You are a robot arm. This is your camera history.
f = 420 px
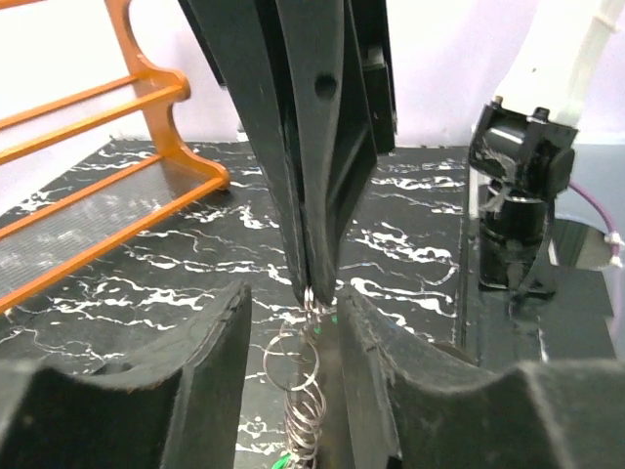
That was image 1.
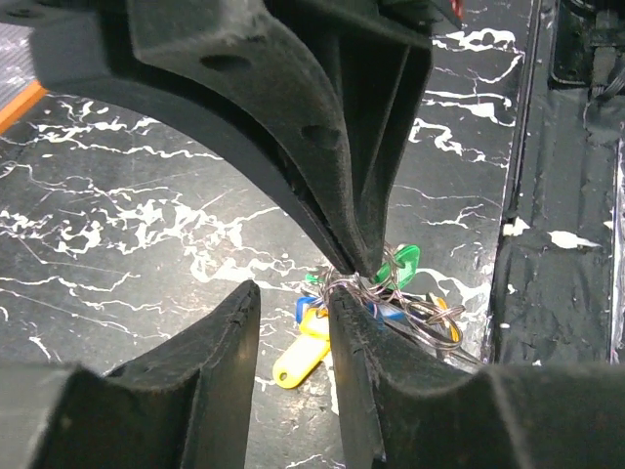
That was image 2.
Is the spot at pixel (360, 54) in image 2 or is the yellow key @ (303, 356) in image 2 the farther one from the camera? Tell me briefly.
Looks like the yellow key @ (303, 356) in image 2.
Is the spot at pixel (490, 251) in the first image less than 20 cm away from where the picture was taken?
no
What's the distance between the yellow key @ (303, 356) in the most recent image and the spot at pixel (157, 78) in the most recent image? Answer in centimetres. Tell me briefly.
Close to 23.1 cm.
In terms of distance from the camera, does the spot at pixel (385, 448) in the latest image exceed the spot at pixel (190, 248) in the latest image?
no
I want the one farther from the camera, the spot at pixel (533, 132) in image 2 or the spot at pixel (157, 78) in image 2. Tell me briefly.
The spot at pixel (533, 132) in image 2.
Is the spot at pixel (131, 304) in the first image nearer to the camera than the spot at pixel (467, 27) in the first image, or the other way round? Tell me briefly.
Should be the spot at pixel (131, 304) in the first image.
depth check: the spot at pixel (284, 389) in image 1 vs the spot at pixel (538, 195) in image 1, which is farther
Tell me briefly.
That's the spot at pixel (538, 195) in image 1.
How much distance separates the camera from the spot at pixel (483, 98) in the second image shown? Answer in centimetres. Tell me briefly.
That's 34.7 cm.
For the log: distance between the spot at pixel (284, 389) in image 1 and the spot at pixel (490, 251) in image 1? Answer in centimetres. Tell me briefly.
Looks like 26.7 cm.
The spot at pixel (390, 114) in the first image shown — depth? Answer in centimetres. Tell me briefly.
That's 18.7 cm.
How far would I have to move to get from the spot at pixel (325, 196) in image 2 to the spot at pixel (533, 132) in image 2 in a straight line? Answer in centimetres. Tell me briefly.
The distance is about 27.9 cm.
